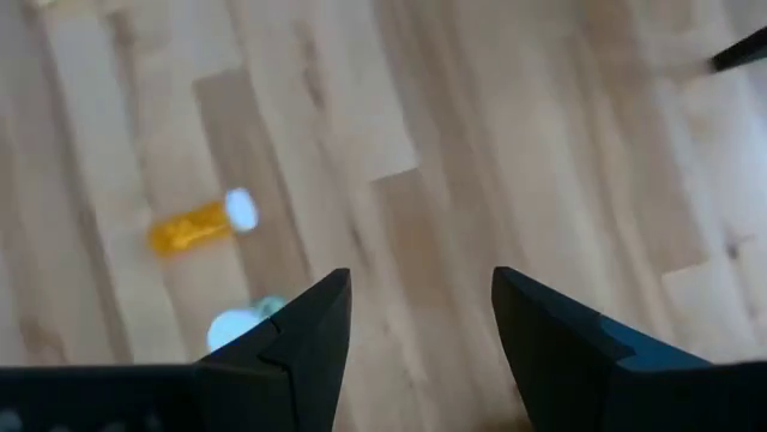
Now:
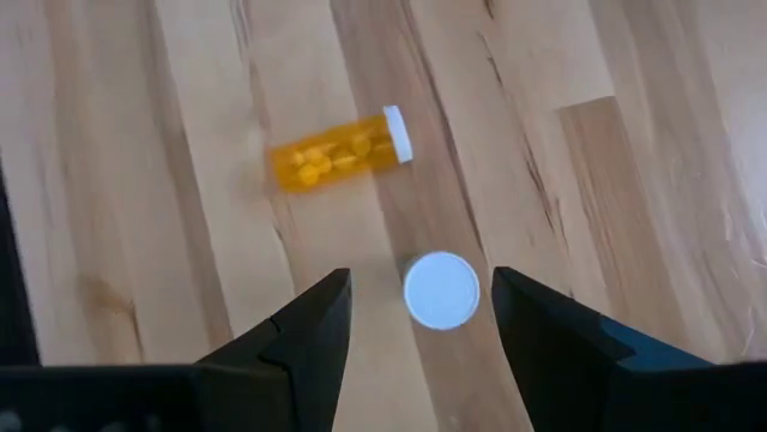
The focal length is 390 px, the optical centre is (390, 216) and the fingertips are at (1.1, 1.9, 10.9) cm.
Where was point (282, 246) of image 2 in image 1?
[167, 296]
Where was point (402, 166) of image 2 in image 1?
[252, 231]
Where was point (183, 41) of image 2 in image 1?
[90, 141]
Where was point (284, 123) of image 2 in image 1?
[168, 200]
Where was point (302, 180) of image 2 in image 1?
[180, 244]
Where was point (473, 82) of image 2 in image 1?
[307, 163]
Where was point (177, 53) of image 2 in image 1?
[86, 151]
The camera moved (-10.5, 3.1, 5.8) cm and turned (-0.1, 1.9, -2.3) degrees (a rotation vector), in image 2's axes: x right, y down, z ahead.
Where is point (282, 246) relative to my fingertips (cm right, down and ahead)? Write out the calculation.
Match in image 1: (167, 296)
Lens distortion: small
With the camera's turn undone = (167, 296) rotated by (0.1, -1.9, 2.3) degrees = (146, 287)
Shift in x = 146 − 282 = -136 px
Pixels from centre = 146 − 390 = -244 px
Depth = (focal length × move right − pixels from centre × move ahead) ÷ shift = (390 × (-10.5) − (-244) × 5.8) ÷ (-136) = (-4095 − (-1415.2)) ÷ (-136) = -2679.8 ÷ (-136) = 19.7 cm
Right of the camera = (x − centre x) × depth ÷ focal length = (282 − 390) × 19.7 ÷ 390 = -5.5 cm
Down from the camera = (y − centre y) × depth ÷ focal length = (246 − 216) × 19.7 ÷ 390 = 1.5 cm
Offset = (right, down, depth) − fingertips = (-5.5, 1.5, 19.7) − (1.1, 1.9, 10.9) = (-6.6, -0.4, 8.8) cm
Between the fingers? no
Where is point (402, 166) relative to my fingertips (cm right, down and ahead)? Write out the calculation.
Match in image 1: (252, 231)
Lens distortion: small
With the camera's turn undone = (252, 231) rotated by (0.1, -1.9, 2.3) degrees = (237, 225)
Shift in x = 237 − 402 = -165 px
Pixels from centre = 237 − 390 = -153 px
Depth = (focal length × move right − pixels from centre × move ahead) ÷ shift = (390 × (-10.5) − (-153) × 5.8) ÷ (-165) = (-4095 − (-887.4)) ÷ (-165) = -3207.6 ÷ (-165) = 19.4 cm
Right of the camera = (x − centre x) × depth ÷ focal length = (402 − 390) × 19.4 ÷ 390 = 0.6 cm
Down from the camera = (y − centre y) × depth ÷ focal length = (166 − 216) × 19.4 ÷ 390 = -2.5 cm
Offset = (right, down, depth) − fingertips = (0.6, -2.5, 19.4) − (1.1, 1.9, 10.9) = (-0.5, -4.4, 8.5) cm
Between the fingers? no
